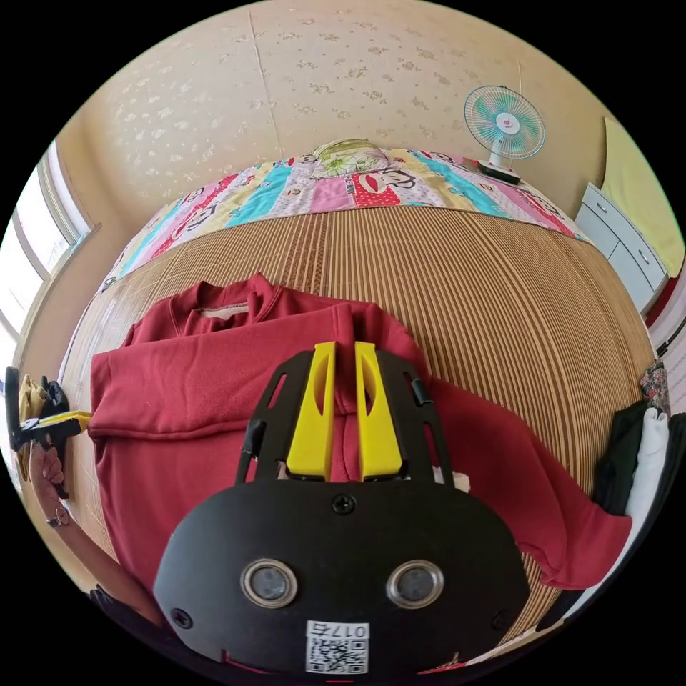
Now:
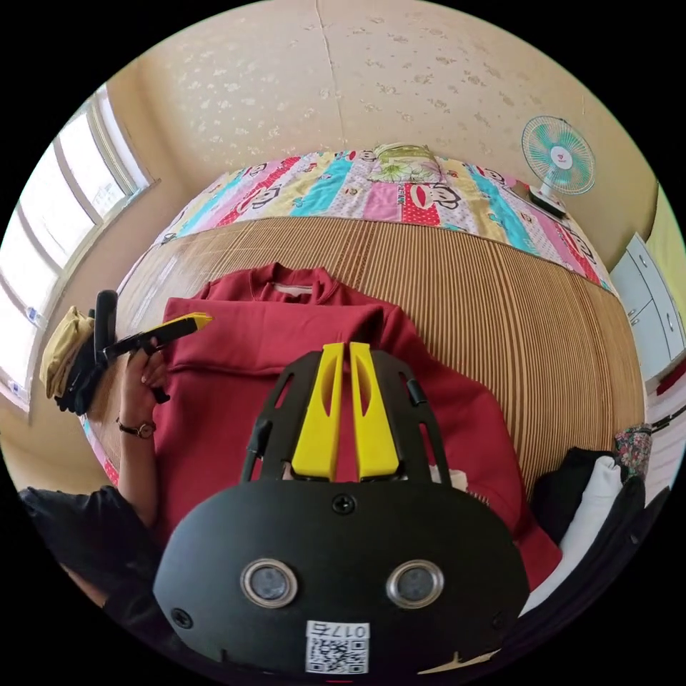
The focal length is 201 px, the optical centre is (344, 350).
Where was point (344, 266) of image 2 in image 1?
[296, 266]
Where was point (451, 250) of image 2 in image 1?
[424, 225]
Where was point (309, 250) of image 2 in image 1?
[249, 258]
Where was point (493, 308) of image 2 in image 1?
[495, 278]
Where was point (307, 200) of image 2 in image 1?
[245, 209]
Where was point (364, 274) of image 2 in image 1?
[323, 270]
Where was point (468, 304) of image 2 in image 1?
[466, 280]
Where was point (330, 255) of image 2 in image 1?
[275, 258]
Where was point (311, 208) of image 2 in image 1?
[250, 215]
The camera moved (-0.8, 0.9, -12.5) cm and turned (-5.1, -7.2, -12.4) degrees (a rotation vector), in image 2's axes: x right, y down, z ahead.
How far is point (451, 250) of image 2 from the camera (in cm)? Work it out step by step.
Match in image 1: (424, 225)
Lens distortion: too large to triangulate
Estimated depth ≈ 43.1 cm
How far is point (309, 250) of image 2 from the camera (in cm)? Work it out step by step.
Match in image 1: (249, 258)
Lens distortion: too large to triangulate
Estimated depth ≈ 48.0 cm
